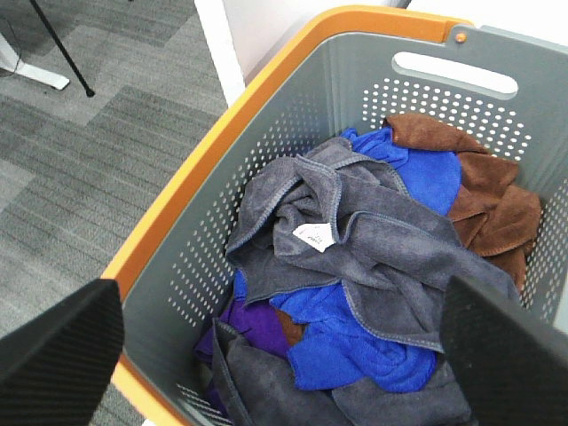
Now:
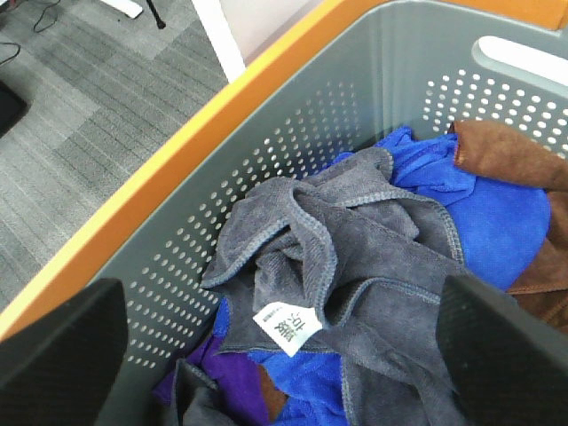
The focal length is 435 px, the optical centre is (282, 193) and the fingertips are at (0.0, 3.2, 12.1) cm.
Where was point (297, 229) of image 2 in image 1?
[310, 174]
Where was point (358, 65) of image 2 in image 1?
[317, 82]
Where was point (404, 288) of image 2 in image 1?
[378, 217]
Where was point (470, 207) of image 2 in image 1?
[408, 169]
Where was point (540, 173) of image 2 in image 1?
[448, 140]
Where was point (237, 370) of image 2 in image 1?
[259, 321]
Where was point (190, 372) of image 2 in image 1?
[223, 328]
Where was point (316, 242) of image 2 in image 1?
[325, 178]
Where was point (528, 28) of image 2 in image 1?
[425, 43]
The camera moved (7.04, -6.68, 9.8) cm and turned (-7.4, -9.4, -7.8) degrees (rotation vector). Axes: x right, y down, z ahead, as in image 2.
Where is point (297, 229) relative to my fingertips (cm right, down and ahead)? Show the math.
Same point in image 1: (310, 174)
Lens distortion: small
With the camera's turn undone = (310, 174) rotated by (7.4, 9.4, 7.8) degrees = (390, 125)
Shift in y = 125 - 229 = -104 px
Pixels from centre = 125 - 193 = -68 px
Depth = (focal length × move down - pixels from centre × move ahead) / shift = (435 × (-6.68) - (-68) × 9.8) / (-104) = (-2905.8 - (-666.4)) / (-104) = -2239.4 / (-104) = 21.5 cm
Right of the camera = (x - centre x) × depth / focal length = (297 - 282) × 21.5 / 435 = 0.7 cm
Down from the camera = (y - centre y) × depth / focal length = (229 - 193) × 21.5 / 435 = 1.8 cm
Offset = (right, down, depth) - fingertips = (0.7, 1.8, 21.5) - (0.0, 3.2, 12.1) = (0.7, -1.4, 9.4) cm
Between the fingers? no
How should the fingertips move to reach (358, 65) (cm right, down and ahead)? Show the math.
Same point in image 1: (317, 82)
Lens distortion: small
With the camera's turn undone = (317, 82) rotated by (7.4, 9.4, 7.8) degrees = (414, 27)
Shift in x = 414 - 358 = 56 px
Pixels from centre = 414 - 282 = 132 px
Depth = (focal length × move right - pixels from centre × move ahead) / shift = (435 × 7.04 - 132 × 9.8) / 56 = (3062.4 - 1293.6) / 56 = 1768.8 / 56 = 31.6 cm
Right of the camera = (x - centre x) × depth / focal length = (358 - 282) × 31.6 / 435 = 5.5 cm
Down from the camera = (y - centre y) × depth / focal length = (65 - 193) × 31.6 / 435 = -9.3 cm
Offset = (right, down, depth) - fingertips = (5.5, -9.3, 31.6) - (0.0, 3.2, 12.1) = (5.5, -12.5, 19.5) cm
Between the fingers? no
